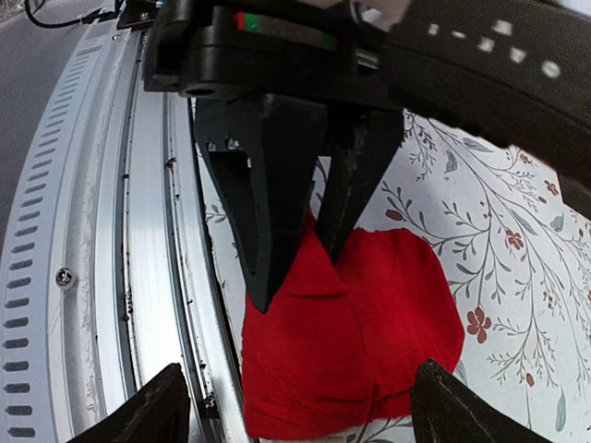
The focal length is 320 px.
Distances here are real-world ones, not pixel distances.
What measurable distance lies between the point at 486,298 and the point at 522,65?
6.19 inches

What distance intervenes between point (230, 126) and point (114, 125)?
0.15 m

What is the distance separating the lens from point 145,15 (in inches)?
11.44

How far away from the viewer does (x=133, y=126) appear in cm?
19.3

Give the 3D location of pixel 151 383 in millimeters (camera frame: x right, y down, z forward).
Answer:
(-40, 46, 73)

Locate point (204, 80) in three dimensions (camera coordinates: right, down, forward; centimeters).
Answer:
(-2.1, -3.1, 6.4)

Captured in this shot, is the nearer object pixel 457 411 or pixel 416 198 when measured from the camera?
pixel 457 411

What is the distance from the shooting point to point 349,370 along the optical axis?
91 mm

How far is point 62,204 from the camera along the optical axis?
0.493 feet

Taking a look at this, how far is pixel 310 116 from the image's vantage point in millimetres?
80

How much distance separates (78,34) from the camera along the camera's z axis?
279 millimetres

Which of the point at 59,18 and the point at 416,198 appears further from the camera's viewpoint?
the point at 59,18

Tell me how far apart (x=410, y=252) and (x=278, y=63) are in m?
0.11

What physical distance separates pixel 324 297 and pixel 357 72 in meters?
0.07

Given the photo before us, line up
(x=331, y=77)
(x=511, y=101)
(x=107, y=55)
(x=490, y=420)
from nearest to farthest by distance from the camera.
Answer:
(x=511, y=101) < (x=490, y=420) < (x=331, y=77) < (x=107, y=55)

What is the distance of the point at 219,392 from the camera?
0.373 feet

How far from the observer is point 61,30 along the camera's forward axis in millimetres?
291

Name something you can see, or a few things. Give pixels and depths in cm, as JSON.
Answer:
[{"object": "socks", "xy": [369, 315], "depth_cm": 13.0}, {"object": "ridged metal rail", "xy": [139, 232], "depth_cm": 15.0}]
